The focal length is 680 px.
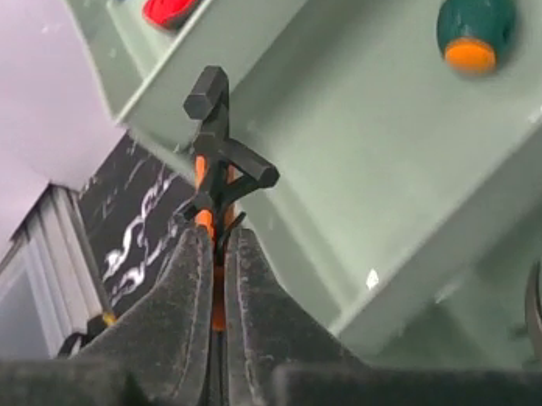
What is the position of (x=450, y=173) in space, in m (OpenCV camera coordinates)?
(0.081, -0.014, 0.311)

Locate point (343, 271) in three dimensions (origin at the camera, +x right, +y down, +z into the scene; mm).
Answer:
(35, 33, 336)

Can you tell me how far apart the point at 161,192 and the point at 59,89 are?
6.54 inches

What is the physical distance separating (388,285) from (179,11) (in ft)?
0.581

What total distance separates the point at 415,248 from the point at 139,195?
45.7cm

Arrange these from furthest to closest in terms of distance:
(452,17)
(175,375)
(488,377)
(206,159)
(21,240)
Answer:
(21,240), (452,17), (206,159), (175,375), (488,377)

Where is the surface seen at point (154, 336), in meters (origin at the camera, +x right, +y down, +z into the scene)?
(-0.015, 0.017, 0.086)

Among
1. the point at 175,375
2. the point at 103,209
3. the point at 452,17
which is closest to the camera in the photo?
the point at 175,375

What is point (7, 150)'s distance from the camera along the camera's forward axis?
2.395 ft

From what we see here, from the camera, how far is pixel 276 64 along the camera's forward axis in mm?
383

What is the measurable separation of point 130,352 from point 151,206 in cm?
59.5

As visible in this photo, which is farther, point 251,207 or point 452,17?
point 251,207

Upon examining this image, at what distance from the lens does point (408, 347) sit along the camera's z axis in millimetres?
441

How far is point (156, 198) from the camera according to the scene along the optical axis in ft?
2.180

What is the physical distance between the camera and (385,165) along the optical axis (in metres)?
0.337

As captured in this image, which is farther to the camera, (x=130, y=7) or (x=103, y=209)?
(x=103, y=209)

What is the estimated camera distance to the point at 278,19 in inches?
12.59

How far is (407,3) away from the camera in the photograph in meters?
0.355

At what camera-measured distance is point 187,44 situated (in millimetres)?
303

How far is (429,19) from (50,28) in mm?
440

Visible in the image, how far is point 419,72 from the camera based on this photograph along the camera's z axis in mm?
339

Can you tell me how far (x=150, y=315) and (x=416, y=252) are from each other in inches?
7.66

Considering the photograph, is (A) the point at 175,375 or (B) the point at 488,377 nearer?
(B) the point at 488,377
